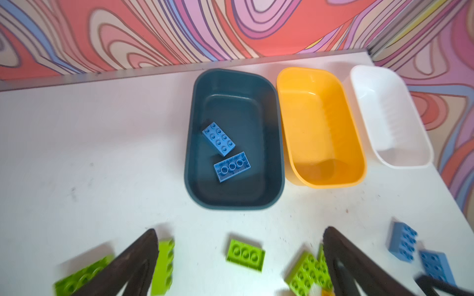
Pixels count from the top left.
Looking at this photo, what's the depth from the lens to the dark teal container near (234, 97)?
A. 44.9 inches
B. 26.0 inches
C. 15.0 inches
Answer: C.
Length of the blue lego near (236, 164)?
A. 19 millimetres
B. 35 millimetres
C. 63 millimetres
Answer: C.
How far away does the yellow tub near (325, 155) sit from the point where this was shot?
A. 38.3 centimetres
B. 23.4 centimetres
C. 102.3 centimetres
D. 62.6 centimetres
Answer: A.
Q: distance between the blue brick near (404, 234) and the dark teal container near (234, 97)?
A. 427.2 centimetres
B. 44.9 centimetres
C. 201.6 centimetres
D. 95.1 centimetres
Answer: B.
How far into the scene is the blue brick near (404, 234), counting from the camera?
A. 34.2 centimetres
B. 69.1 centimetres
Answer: A.
